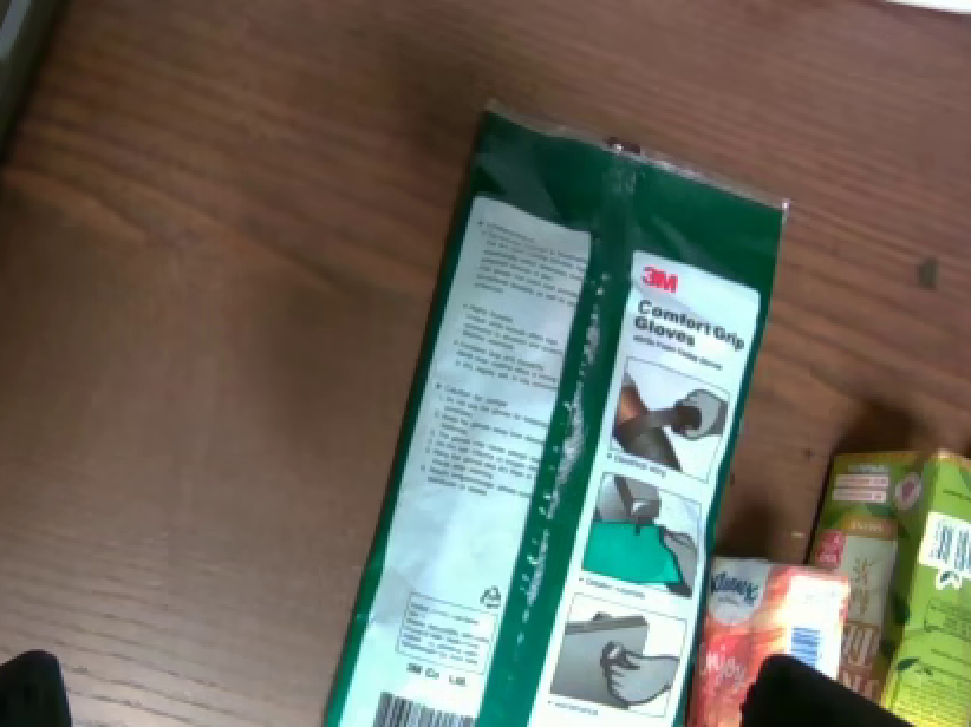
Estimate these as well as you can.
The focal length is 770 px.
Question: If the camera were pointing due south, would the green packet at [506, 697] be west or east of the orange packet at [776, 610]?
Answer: east

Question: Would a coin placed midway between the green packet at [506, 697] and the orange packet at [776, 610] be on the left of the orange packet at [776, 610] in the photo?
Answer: yes

